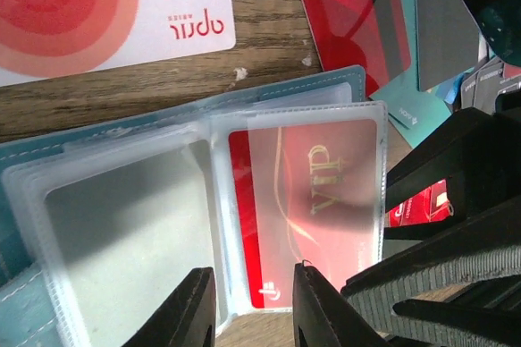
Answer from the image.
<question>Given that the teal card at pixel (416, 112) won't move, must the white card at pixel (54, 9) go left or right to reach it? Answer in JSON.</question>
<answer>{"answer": "right"}</answer>
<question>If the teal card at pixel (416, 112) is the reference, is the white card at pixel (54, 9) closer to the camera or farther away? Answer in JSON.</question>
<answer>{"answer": "closer"}</answer>
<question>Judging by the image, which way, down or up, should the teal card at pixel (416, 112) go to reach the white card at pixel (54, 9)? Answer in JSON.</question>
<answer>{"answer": "up"}</answer>
